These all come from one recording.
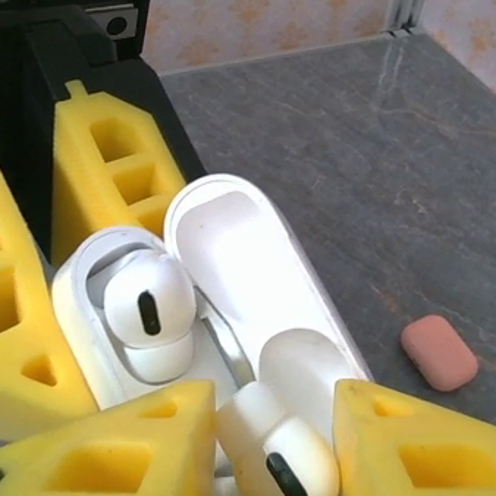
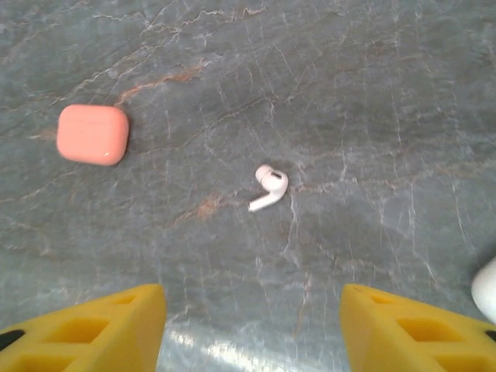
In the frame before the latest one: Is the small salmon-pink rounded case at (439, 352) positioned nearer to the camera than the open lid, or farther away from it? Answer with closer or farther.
farther
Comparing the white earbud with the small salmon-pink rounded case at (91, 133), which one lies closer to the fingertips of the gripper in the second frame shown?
white earbud
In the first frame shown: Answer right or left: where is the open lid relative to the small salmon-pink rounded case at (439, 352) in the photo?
left
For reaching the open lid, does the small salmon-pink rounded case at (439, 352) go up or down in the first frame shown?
up
